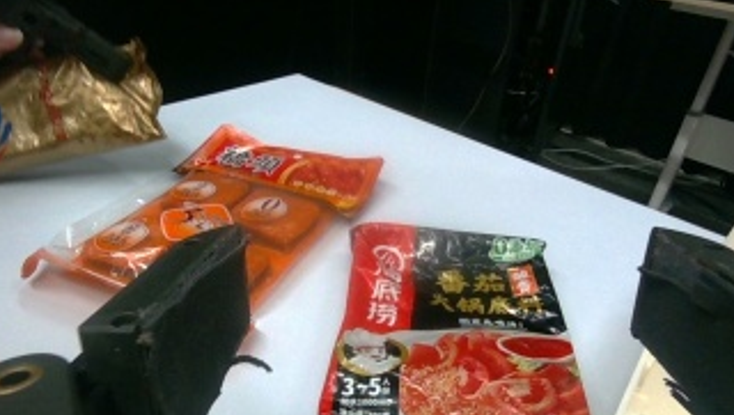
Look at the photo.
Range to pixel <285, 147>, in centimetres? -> 52.2
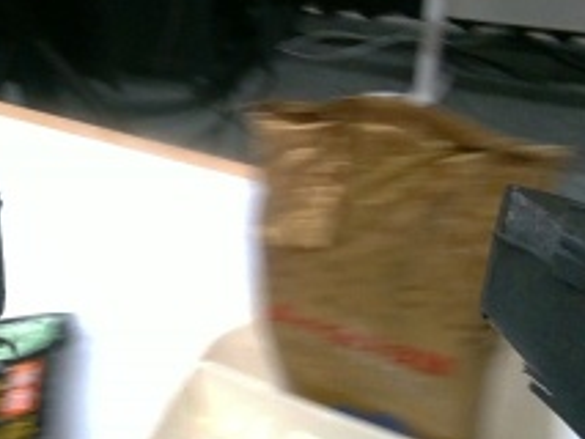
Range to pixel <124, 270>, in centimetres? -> 38.6
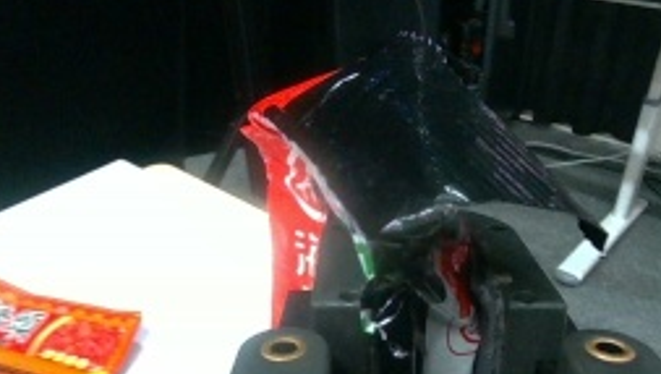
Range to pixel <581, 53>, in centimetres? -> 200.1
